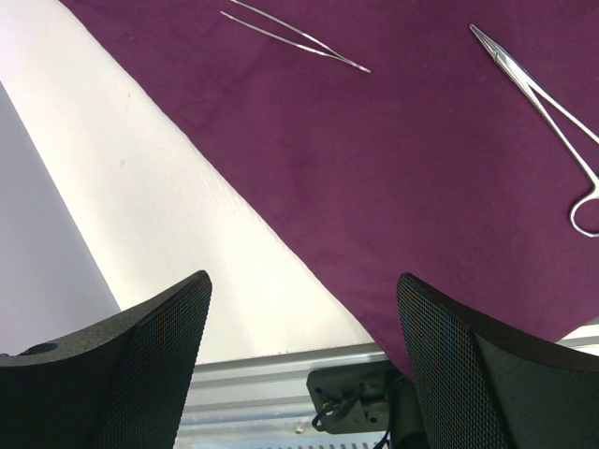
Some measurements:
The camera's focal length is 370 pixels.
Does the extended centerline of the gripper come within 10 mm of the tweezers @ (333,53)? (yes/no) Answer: No.
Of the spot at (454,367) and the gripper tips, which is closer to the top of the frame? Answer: The gripper tips.
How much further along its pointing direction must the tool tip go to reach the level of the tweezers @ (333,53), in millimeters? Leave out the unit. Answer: 154
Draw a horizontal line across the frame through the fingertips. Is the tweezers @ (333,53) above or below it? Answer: Above.
